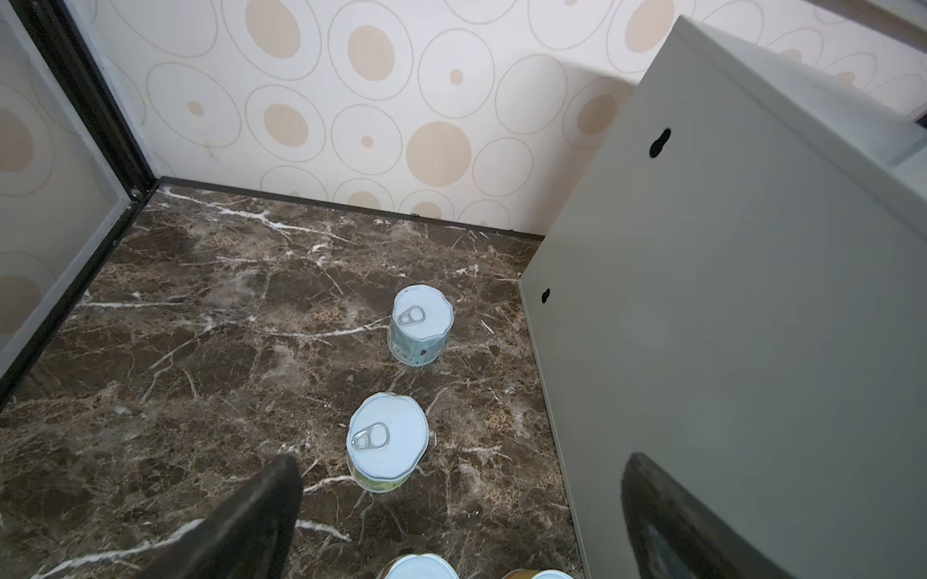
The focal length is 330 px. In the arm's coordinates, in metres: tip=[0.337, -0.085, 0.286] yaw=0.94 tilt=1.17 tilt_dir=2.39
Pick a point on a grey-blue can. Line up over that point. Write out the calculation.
Grey-blue can: at (423, 310)
Going straight down, the gripper lands at: (376, 545)
Offset right in the image ≈ 0.019 m
Offset up in the image ≈ 0.210 m
Image right, in the arm's axes = (cos(yaw), sin(yaw)) = (cos(0.94), sin(0.94)) = (0.590, 0.808)
Image up, in the arm's axes = (-sin(yaw), cos(yaw)) = (-0.808, 0.590)
Move = offset right * image right + offset up * image up = 0.019 * (0.590, 0.808) + 0.210 * (-0.808, 0.590) = (-0.158, 0.139) m
New position = tip + move = (0.337, -0.085) + (-0.158, 0.139) = (0.179, 0.054) m
Length of the move = sqrt((-0.158)^2 + 0.139^2) = 0.210 m
Lined up before moving (within 0.02 m)? 0.210 >= 0.02, so no
